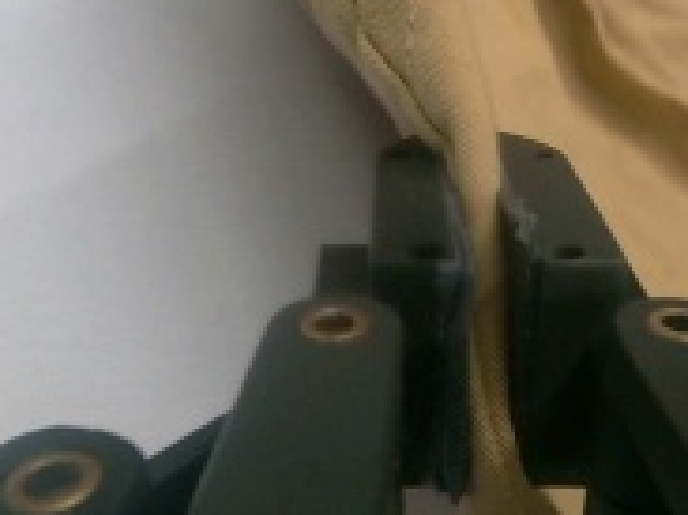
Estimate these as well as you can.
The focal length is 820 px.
Give me the depth of the tan trousers located at 663,16.
Answer: 8.8 in
Work out which of the spot at pixel 122,276 and the spot at pixel 347,280 is closer to the camera.
Answer: the spot at pixel 347,280
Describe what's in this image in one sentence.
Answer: A dark gripper is pinching a folded edge of tan fabric over a plain pale grey surface.
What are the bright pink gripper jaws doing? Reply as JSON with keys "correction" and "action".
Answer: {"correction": "the gripper jaws are black or dark grey, not bright pink", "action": "holding a fold of material between them"}
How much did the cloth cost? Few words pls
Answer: Can't tell from a photo.
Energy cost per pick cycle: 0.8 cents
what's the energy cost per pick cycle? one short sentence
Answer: The energy cost is 0.8 cents per pick cycle.
Depth-wise, the spot at pixel 261,171 or the spot at pixel 407,310: which comes first?
Answer: the spot at pixel 407,310
